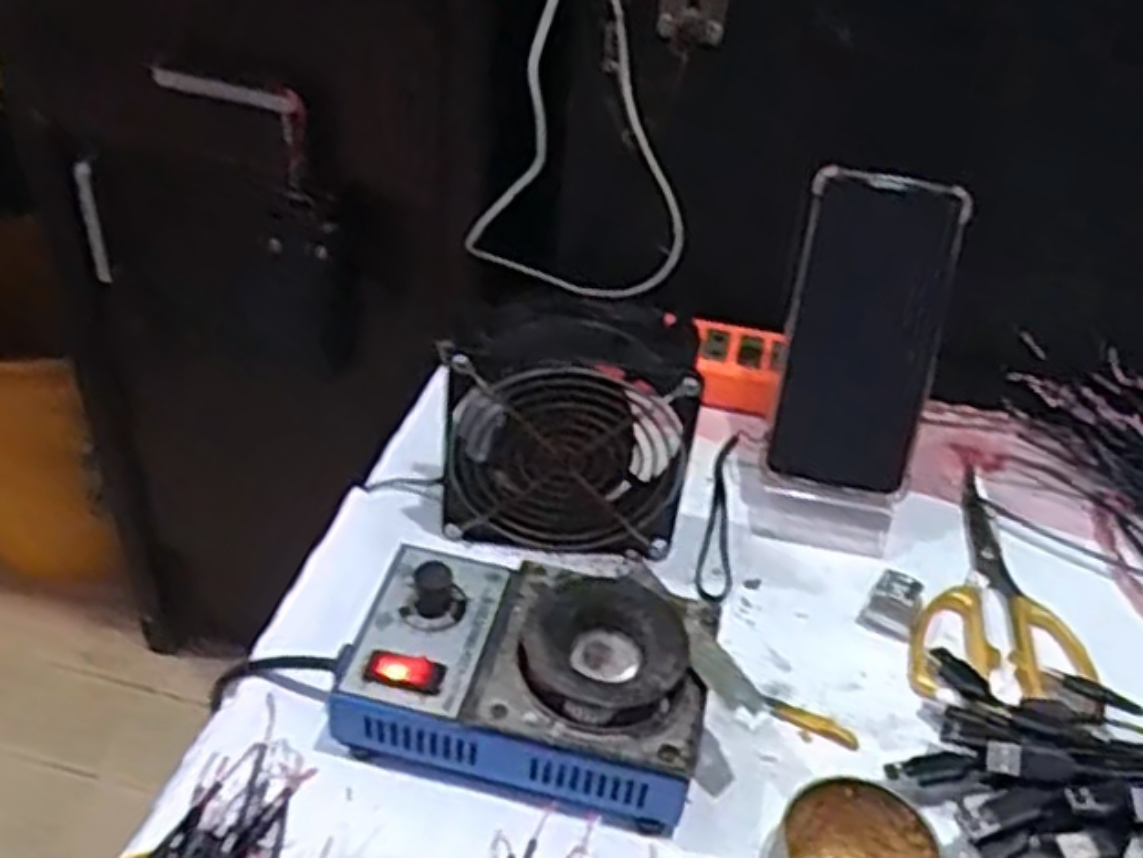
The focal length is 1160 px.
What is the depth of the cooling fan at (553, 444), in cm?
58.0
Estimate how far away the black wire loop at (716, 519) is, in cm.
63.2
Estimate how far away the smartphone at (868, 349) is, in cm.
61.5
